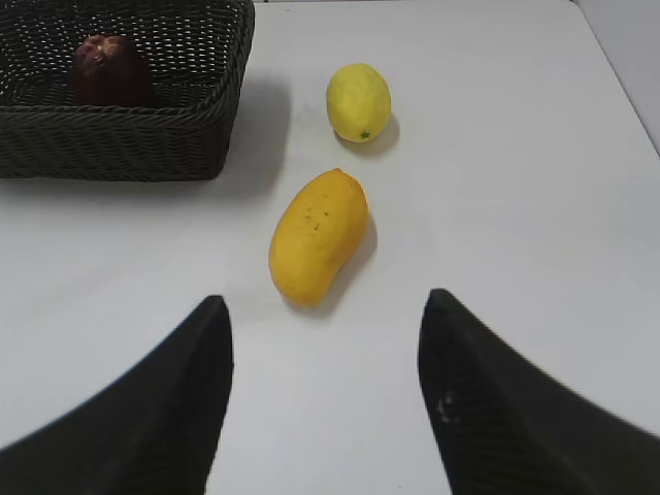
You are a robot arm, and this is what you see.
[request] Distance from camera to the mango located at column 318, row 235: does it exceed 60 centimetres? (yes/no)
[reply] no
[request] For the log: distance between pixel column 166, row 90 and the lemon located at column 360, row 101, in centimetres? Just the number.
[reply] 22.4
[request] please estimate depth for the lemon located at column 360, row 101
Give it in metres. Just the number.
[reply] 0.447
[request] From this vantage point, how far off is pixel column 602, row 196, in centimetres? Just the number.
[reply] 43.4
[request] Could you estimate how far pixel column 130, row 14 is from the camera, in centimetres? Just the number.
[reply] 50.4
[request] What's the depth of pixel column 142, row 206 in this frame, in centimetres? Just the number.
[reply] 44.7
